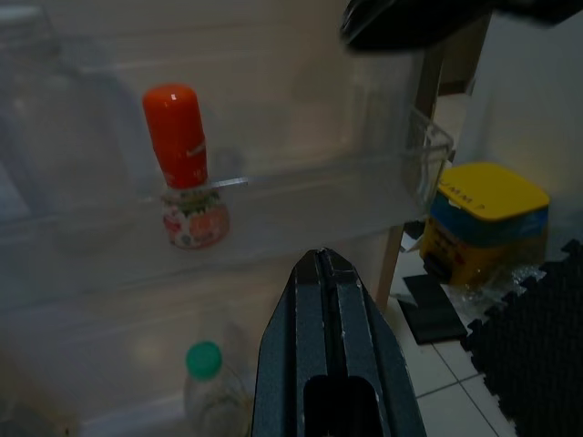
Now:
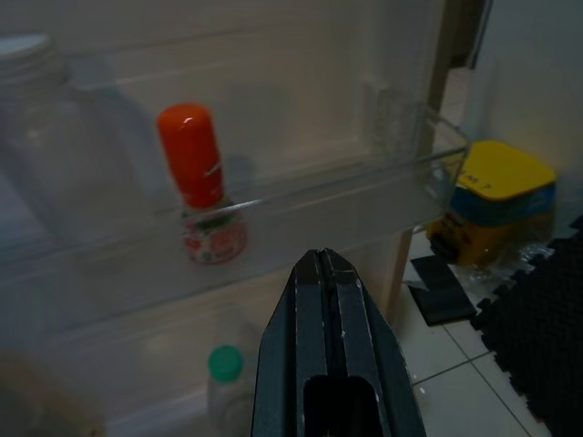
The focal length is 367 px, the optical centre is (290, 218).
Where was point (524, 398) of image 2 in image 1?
[512, 422]
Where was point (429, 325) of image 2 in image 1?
[419, 344]
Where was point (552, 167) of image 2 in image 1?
[545, 191]
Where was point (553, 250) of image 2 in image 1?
[544, 273]
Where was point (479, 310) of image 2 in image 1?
[470, 331]
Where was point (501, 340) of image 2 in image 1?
[491, 363]
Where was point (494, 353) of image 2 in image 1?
[483, 376]
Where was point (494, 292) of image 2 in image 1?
[485, 313]
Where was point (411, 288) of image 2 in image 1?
[401, 303]
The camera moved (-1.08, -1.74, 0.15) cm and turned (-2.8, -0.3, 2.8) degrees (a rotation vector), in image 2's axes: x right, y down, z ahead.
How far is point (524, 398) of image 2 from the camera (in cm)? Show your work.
In image 1: (512, 422)
Lens distortion: small
Corrected for the turn = (512, 422) rotated by (2.8, 0.3, -2.8) degrees = (518, 389)
Parallax in y = 389 − 398 = -9 px, too small to triangulate
Estimated depth ≈ 78.3 cm
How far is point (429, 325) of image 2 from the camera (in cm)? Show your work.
In image 1: (419, 344)
Lens distortion: small
Corrected for the turn = (419, 344) rotated by (2.8, 0.3, -2.8) degrees = (425, 318)
Parallax in y = 318 − 325 = -7 px, too small to triangulate
Estimated depth ≈ 90.6 cm
